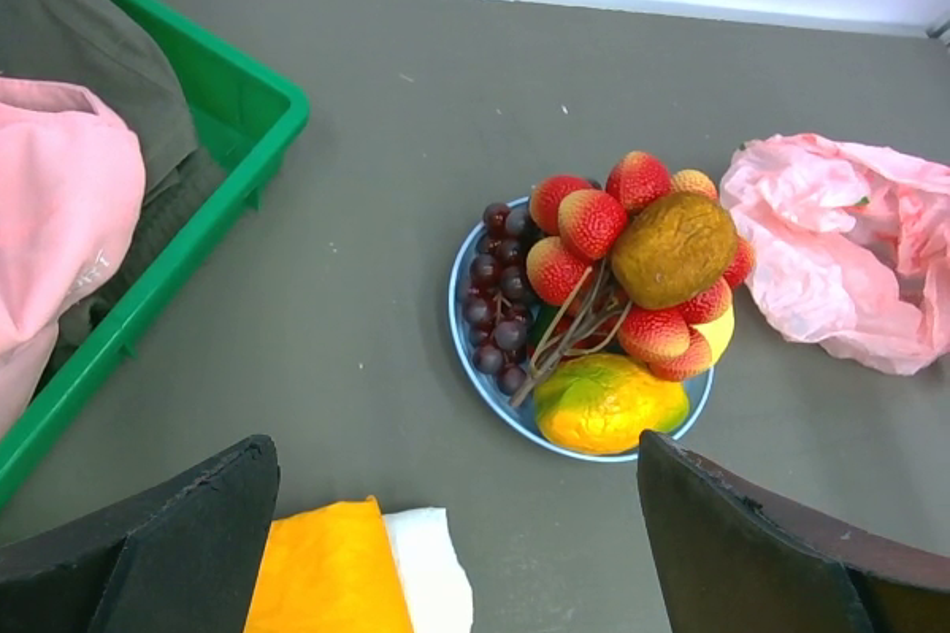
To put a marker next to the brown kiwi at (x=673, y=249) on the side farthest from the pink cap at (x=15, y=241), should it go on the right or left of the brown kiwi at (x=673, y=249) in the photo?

Right.

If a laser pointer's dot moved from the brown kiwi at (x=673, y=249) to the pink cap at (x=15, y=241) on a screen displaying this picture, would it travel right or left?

Left.

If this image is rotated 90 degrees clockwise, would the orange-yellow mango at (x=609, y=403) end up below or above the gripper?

Below.

